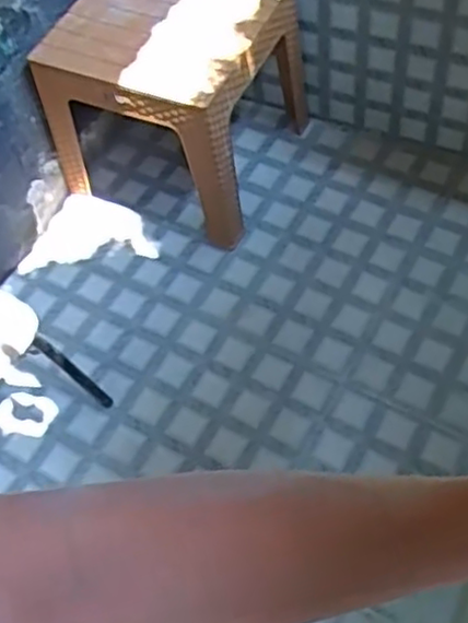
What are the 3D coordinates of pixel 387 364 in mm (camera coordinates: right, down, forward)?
(346, 119, 1665)

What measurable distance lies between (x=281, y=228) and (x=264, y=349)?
347mm

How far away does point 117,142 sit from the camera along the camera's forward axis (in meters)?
1.991

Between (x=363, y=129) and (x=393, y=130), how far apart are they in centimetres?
8.0

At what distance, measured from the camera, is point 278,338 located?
1731 millimetres

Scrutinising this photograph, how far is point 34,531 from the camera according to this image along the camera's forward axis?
11.21 inches

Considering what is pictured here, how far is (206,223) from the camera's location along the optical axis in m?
1.881

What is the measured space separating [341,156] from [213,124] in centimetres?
54.5

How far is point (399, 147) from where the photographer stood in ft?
6.578

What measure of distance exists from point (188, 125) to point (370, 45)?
0.530 m

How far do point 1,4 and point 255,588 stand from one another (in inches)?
57.72

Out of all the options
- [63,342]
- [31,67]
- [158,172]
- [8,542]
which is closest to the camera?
[8,542]

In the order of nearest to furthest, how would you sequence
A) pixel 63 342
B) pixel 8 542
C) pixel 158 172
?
pixel 8 542
pixel 63 342
pixel 158 172

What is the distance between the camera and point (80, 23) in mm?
1647

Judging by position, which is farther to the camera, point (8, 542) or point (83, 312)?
point (83, 312)

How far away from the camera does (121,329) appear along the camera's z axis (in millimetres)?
1767

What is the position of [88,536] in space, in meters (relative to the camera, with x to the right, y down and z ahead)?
(-0.056, 0.086, 0.289)

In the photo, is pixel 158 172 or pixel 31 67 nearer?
pixel 31 67

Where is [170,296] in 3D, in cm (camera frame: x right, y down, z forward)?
(-15.5, -3.7, 180.3)

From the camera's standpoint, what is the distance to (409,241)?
6.026 ft

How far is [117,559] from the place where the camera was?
0.291 m

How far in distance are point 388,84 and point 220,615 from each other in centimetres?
175.2

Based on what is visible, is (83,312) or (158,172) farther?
(158,172)
